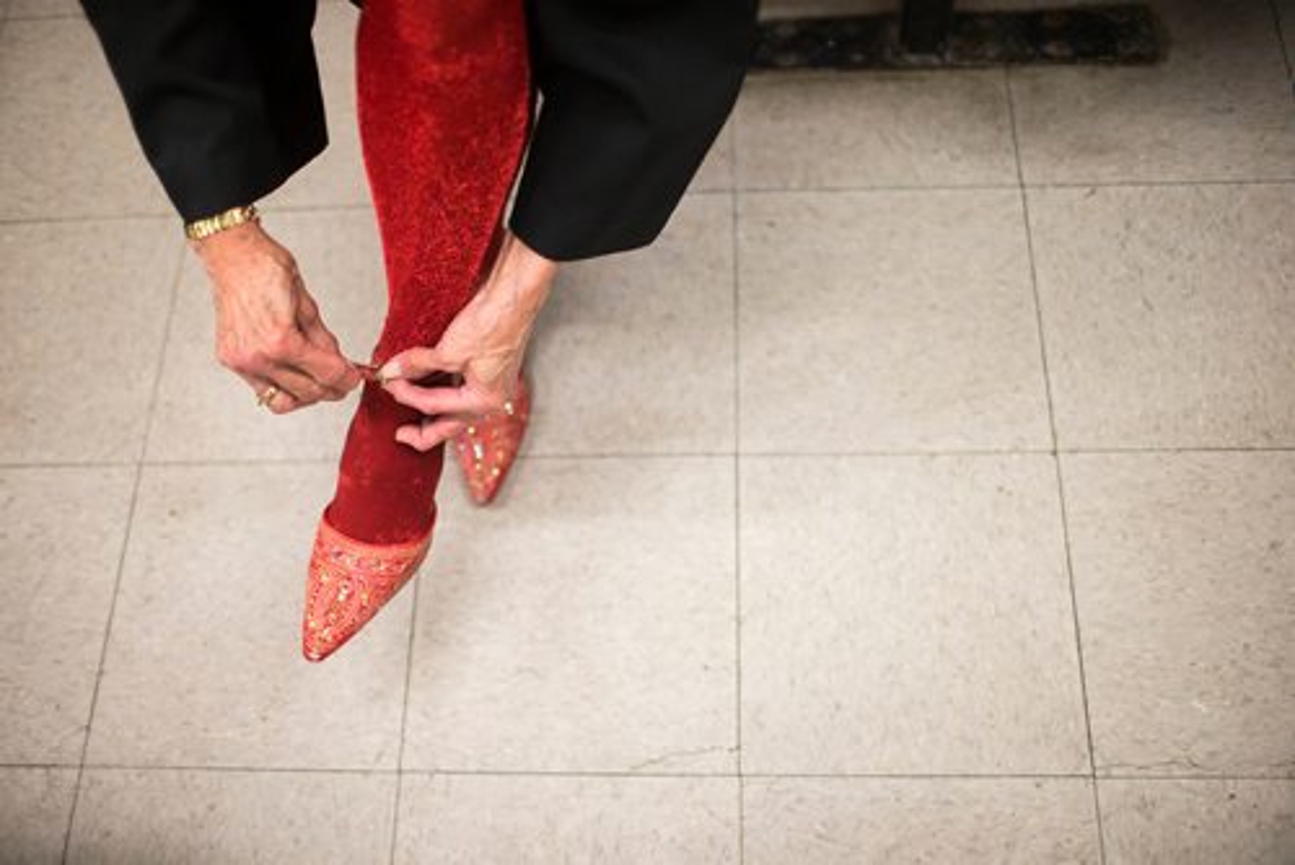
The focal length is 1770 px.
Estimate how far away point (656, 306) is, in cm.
163.5
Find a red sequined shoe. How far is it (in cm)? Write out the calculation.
Pixel: (350, 586)
Endpoints: (301, 651), (428, 532)
Size in the image = √((428 − 301)² + (651 − 532)²) = 174 px
True size ≈ 13.4 cm
Depth = focal length × true size / size in the image = 1770 × 13.4 / 174 = 136.3 cm
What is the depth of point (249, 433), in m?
1.60
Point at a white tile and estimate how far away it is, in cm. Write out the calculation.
Pixel: (907, 617)
Endpoints: (742, 542), (1081, 700)
Size in the image = √((1081 − 742)² + (700 − 542)²) = 374 px
True size ≈ 31.6 cm
Depth = focal length × true size / size in the image = 1770 × 31.6 / 374 = 149.6 cm
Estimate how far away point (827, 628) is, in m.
1.50
